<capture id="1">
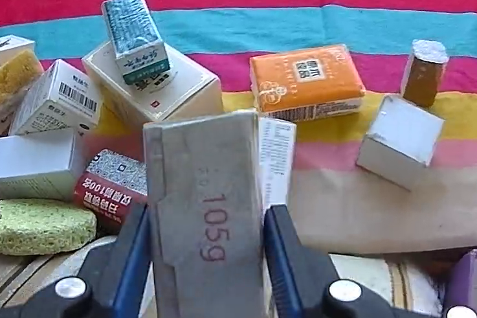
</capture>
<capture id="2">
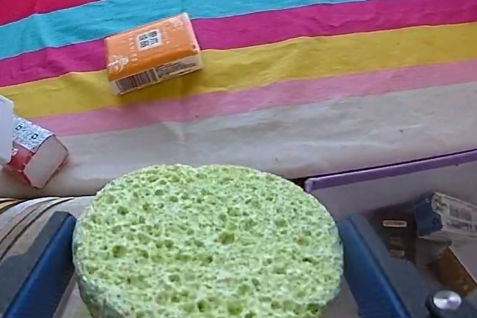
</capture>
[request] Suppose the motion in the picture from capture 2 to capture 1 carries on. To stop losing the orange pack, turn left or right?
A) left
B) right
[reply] B)
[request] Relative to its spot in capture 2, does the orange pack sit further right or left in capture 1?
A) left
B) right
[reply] B)
